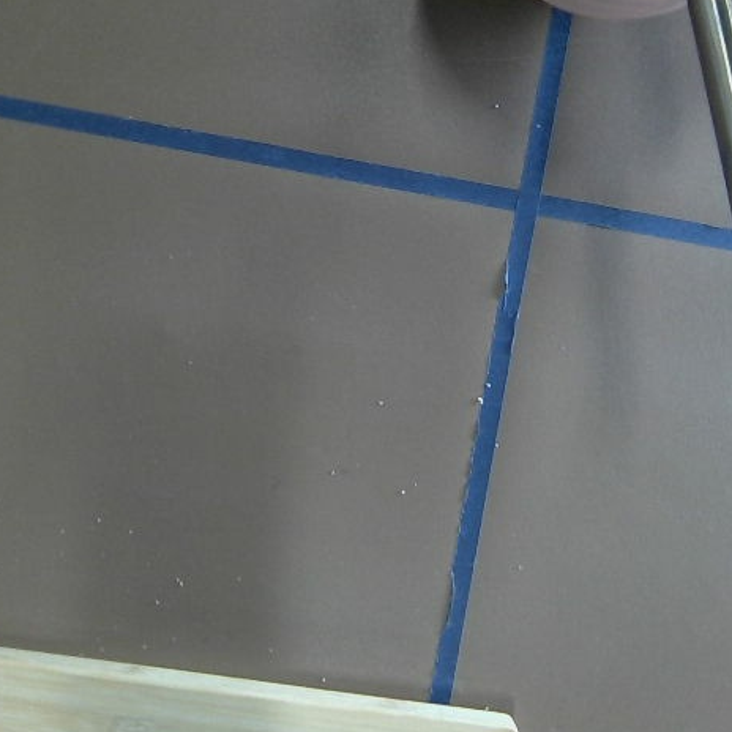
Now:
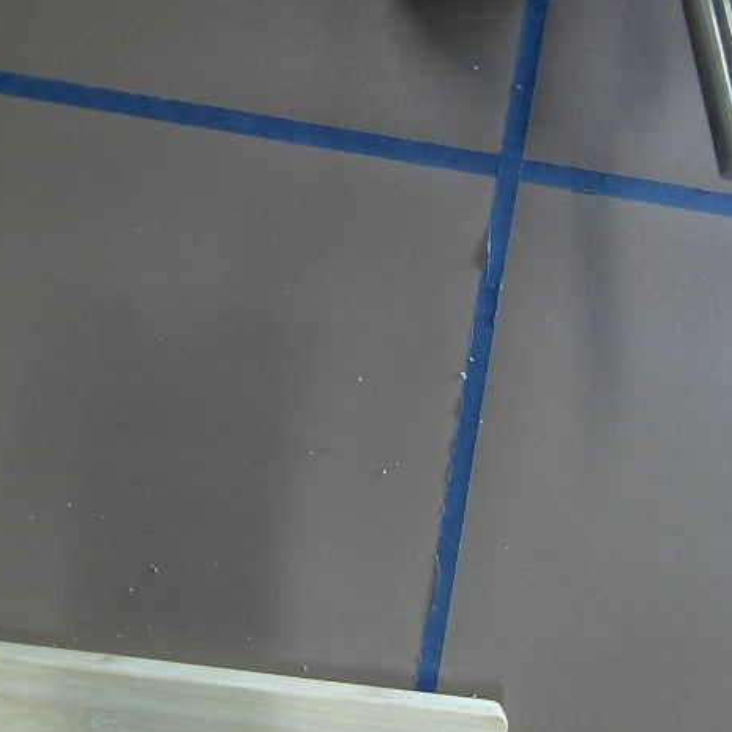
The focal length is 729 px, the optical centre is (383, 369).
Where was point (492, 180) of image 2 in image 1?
[511, 214]
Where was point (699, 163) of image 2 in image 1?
[710, 200]
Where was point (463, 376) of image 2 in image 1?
[480, 401]
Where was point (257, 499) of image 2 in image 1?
[281, 517]
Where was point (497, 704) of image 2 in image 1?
[509, 717]
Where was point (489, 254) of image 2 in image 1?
[507, 285]
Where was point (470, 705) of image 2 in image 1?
[483, 718]
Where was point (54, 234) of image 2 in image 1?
[89, 259]
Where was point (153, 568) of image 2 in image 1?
[179, 582]
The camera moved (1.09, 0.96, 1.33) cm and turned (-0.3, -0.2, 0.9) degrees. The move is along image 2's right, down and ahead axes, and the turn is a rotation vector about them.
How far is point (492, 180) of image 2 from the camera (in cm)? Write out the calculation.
Match in image 1: (511, 214)
Lens distortion: small
Without the rotation = (511, 214) rotated by (0.3, 0.2, -0.9) degrees = (511, 208)
Disparity in y = 208 − 180 = 28 px
Pixels from centre = 208 − 369 = -161 px
Depth = (focal length × move down − pixels from centre × move ahead) / disparity = (729 × 0.96 − (-161) × 1.33) / 28 = (699.84 − (-214.13)) / 28 = 913.97 / 28 = 32.6 cm
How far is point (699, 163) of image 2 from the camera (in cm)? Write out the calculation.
Match in image 1: (710, 200)
Lens distortion: small
Without the rotation = (710, 200) rotated by (0.3, 0.2, -0.9) degrees = (711, 191)
Disparity in y = 191 − 163 = 28 px
Pixels from centre = 191 − 369 = -178 px
Depth = (focal length × move down − pixels from centre × move ahead) / disparity = (729 × 0.96 − (-178) × 1.33) / 28 = (699.84 − (-236.74)) / 28 = 936.58 / 28 = 33.4 cm
